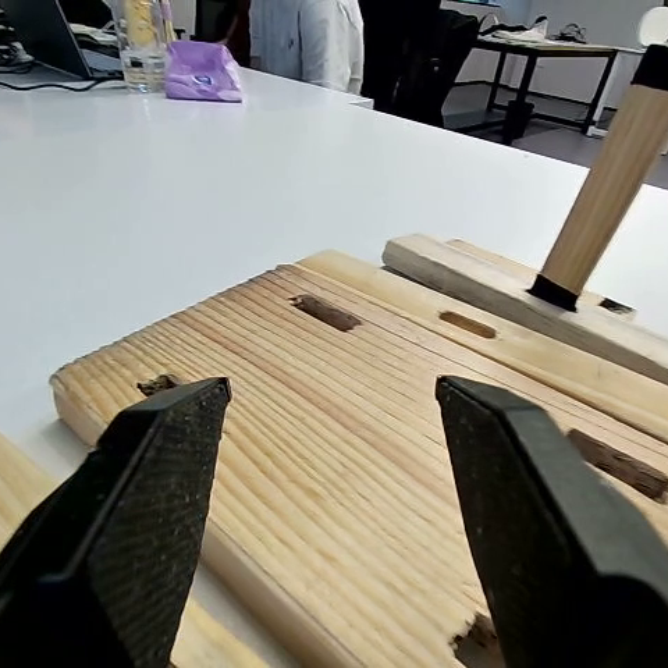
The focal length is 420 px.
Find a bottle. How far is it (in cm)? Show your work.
Location: (142, 31)
Edge pixels: (120, 47), (166, 43)
Size in pixels = √((166 − 120)² + (47 − 43)²) = 46 px
Actual size ≈ 7.3 cm
Depth = focal length × actual size / size in pixels = 420 × 7.3 / 46 = 66.7 cm
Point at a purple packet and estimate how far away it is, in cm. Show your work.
Location: (201, 68)
Edge pixels: (166, 70), (237, 70)
Size in pixels = 237 − 166 = 71 px
Actual size ≈ 11.1 cm
Depth = focal length × actual size / size in pixels = 420 × 11.1 / 71 = 65.7 cm
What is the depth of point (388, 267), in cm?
30.9
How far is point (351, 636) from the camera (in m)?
0.109
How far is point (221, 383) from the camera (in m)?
0.101
